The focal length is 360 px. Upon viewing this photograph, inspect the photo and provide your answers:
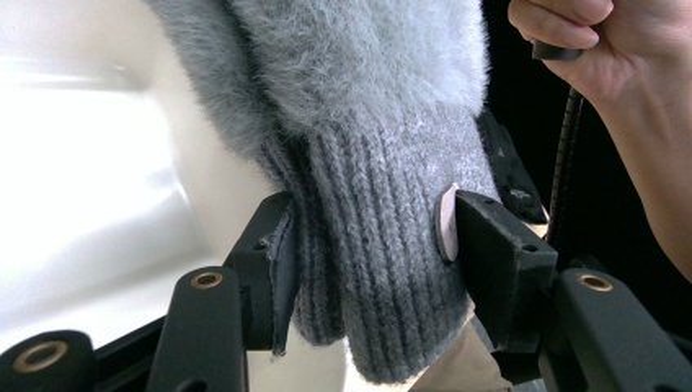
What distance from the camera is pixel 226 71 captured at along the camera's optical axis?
0.284ft

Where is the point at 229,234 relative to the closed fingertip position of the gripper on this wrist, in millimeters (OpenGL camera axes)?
(-93, -20, -139)

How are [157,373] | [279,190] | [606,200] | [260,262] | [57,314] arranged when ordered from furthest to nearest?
1. [606,200]
2. [57,314]
3. [279,190]
4. [260,262]
5. [157,373]

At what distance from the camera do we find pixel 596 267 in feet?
1.77

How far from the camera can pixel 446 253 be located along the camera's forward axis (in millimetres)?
86

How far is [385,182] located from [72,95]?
25.7 centimetres

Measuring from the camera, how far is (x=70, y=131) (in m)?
0.23

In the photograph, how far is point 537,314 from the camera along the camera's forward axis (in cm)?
7.1

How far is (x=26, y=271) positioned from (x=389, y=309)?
0.695 feet

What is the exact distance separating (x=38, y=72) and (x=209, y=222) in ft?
0.48

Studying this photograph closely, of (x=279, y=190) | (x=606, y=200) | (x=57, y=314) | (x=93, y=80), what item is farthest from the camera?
(x=606, y=200)

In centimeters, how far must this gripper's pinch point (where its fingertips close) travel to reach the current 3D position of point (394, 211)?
3.1

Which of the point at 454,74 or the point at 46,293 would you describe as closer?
the point at 454,74

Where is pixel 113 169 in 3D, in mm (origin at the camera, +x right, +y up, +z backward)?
(-156, 18, -236)

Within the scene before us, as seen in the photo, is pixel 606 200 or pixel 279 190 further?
pixel 606 200

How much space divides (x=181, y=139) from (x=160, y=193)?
0.04 metres

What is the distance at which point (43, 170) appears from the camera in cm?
21.2

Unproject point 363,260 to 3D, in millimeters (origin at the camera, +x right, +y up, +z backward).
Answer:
(4, -15, -83)

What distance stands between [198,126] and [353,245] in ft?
0.66

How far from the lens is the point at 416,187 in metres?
0.09

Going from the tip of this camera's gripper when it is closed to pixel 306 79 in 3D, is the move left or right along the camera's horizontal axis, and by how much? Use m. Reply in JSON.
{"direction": "left", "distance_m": 0.019}

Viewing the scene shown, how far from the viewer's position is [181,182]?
25.9cm

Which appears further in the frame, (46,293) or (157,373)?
(46,293)

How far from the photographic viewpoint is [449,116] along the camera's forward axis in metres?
0.09

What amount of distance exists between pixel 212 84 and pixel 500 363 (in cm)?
70.4

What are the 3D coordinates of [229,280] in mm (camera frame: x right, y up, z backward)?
(-22, -15, -65)

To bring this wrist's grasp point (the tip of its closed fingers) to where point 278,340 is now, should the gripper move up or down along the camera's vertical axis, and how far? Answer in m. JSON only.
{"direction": "down", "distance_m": 0.023}
